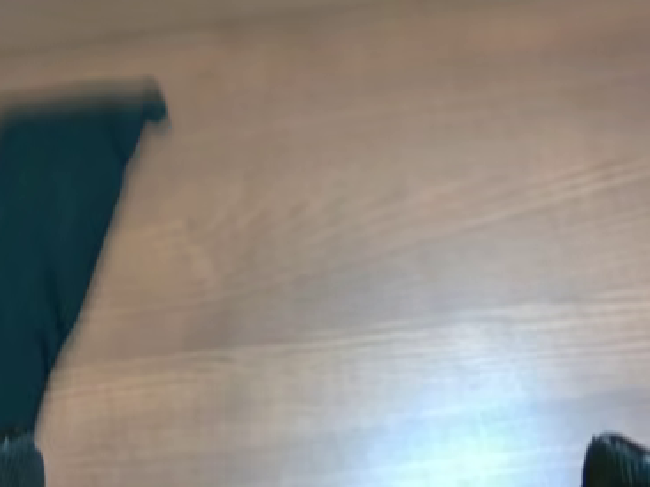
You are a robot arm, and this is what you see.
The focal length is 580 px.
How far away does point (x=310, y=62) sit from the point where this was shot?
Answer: Around 60.7 centimetres.
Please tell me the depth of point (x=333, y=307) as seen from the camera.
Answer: Around 43.8 centimetres.
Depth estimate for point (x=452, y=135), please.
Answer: Around 53.2 centimetres.
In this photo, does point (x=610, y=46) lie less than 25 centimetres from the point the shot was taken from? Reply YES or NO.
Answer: NO.
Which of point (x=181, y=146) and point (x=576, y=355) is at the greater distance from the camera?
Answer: Point (x=181, y=146).
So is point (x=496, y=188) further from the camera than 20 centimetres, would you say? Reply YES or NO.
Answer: YES.
